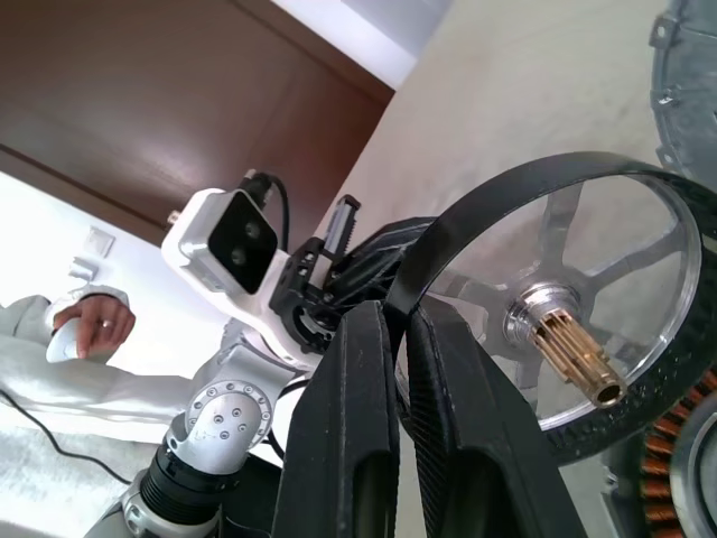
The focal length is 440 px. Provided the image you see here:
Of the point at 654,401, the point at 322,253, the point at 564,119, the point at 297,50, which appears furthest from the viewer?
the point at 297,50

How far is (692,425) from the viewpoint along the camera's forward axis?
128 millimetres

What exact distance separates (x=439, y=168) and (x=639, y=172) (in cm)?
35.9

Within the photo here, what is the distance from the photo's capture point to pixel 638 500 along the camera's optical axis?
145 mm

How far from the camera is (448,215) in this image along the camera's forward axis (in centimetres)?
9.2

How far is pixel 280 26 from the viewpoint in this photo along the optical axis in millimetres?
1058

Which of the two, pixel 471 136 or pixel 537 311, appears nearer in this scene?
pixel 537 311

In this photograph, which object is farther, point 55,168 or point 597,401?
point 55,168

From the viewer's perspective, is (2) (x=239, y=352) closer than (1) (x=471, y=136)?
Yes

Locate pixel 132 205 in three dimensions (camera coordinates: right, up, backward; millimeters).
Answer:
(-590, 169, -1168)

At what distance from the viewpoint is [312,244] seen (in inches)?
8.90

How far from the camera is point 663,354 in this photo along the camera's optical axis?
118mm

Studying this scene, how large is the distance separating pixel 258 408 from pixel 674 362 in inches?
8.42

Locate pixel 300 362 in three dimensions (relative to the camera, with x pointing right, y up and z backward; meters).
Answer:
(-0.027, -0.047, -0.224)

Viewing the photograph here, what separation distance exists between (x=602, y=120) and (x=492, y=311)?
0.686 ft

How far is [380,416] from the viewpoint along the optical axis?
6.2 centimetres

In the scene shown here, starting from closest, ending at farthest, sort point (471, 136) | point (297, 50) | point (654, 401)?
point (654, 401), point (471, 136), point (297, 50)

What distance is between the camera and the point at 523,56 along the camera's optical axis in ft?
1.251

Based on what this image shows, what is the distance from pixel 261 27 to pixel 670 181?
3.774 feet

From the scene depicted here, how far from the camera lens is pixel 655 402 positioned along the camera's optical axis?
0.121m

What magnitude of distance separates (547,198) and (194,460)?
0.256m

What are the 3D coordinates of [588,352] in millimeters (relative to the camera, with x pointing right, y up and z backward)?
(51, -18, -95)
